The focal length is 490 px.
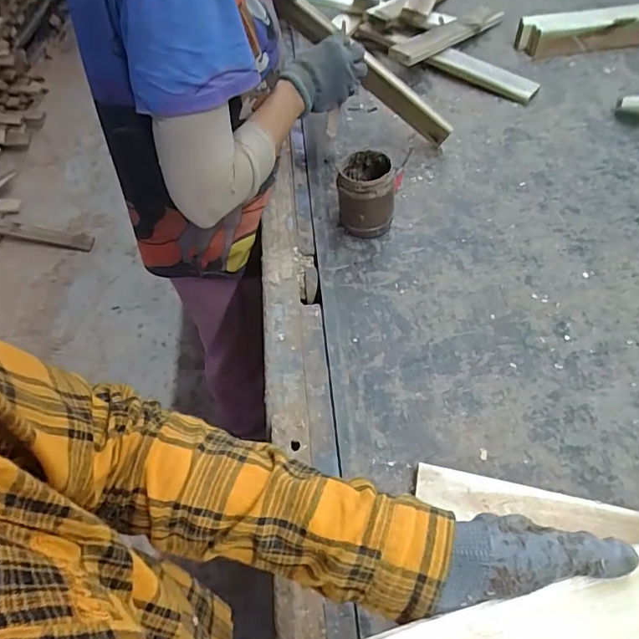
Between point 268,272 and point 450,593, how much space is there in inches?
17.91

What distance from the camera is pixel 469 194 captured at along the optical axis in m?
0.715

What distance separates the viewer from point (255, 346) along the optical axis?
950 millimetres

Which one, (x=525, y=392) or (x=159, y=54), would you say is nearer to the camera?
(x=159, y=54)

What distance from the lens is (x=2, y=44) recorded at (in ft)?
6.721

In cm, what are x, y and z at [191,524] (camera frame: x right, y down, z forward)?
(-8.0, 12.8, 30.6)

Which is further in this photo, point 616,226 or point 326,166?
point 326,166

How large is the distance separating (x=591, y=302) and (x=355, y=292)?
287mm

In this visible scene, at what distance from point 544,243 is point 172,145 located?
1.572ft

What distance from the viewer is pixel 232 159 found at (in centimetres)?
54.4

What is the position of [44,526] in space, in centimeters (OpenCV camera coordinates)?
(-11.7, 8.8, 21.0)

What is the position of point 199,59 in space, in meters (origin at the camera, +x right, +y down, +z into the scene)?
(-0.111, -0.240, 0.462)

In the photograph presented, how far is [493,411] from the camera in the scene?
1.731ft

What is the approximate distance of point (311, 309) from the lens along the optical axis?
614 mm

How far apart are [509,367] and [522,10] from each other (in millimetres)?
805

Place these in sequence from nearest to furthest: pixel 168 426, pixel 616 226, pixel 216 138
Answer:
pixel 168 426
pixel 216 138
pixel 616 226

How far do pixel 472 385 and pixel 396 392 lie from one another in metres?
0.085

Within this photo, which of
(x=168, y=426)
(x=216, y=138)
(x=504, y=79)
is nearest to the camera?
(x=168, y=426)

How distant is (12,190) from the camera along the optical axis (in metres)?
1.888

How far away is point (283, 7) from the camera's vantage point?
747mm

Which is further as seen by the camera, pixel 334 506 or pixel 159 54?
pixel 159 54

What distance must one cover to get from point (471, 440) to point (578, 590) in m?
0.237

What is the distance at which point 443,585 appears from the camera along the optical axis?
0.867 feet
